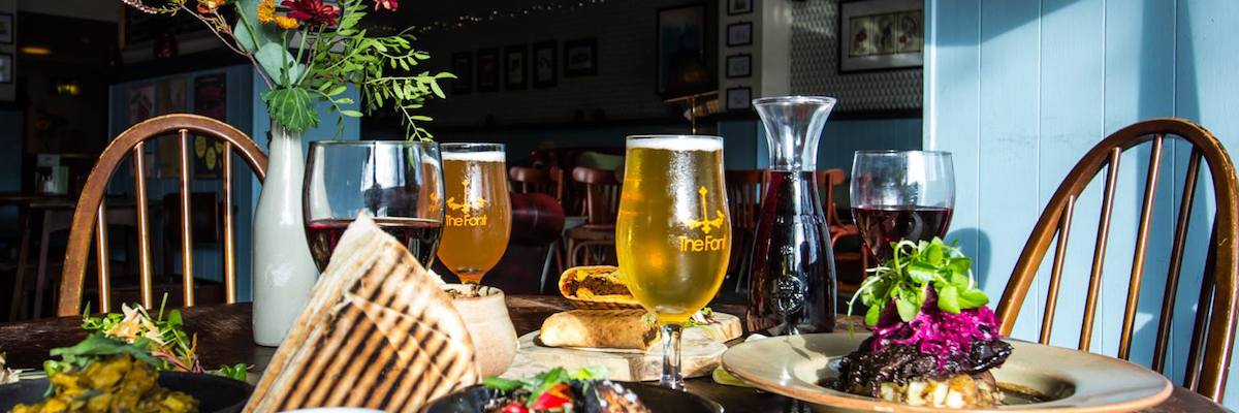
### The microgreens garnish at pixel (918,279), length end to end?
3.4 inches

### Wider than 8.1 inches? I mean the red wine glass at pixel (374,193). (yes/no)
no

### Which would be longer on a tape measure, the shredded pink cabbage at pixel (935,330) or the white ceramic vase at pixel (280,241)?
the white ceramic vase

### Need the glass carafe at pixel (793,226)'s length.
8.2 inches

